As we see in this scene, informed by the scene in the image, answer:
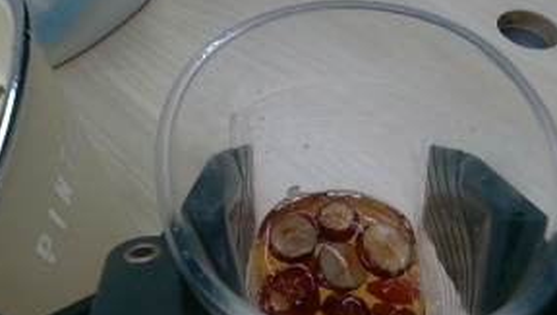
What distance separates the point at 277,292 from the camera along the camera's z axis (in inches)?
3.73

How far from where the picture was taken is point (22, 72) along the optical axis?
11.9 cm

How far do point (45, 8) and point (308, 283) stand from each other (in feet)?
0.82

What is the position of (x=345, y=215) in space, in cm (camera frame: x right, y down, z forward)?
(1.7, 1.5, 10.8)

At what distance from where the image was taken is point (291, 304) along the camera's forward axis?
9.3 cm

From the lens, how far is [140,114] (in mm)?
283

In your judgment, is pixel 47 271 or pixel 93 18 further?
pixel 93 18

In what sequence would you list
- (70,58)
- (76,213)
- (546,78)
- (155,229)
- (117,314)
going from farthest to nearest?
(70,58), (546,78), (155,229), (76,213), (117,314)

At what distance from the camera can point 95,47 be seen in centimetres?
32.4

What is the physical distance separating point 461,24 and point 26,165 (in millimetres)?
318

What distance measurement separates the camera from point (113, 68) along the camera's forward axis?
309mm

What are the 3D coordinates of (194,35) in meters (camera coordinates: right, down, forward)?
(-0.064, -0.094, 0.327)

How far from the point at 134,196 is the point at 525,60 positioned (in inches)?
11.26

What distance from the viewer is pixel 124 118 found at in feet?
0.92

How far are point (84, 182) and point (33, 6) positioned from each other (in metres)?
0.16

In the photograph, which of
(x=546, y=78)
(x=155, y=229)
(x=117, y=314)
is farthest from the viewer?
(x=546, y=78)

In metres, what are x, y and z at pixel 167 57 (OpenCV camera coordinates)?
(-0.081, -0.074, 0.314)

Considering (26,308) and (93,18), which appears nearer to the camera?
(26,308)

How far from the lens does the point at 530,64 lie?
0.30 metres

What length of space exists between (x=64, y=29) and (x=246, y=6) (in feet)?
0.45

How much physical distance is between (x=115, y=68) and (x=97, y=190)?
0.17 meters

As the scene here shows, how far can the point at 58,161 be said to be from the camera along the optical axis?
137 millimetres

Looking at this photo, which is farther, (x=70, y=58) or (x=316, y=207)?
(x=70, y=58)
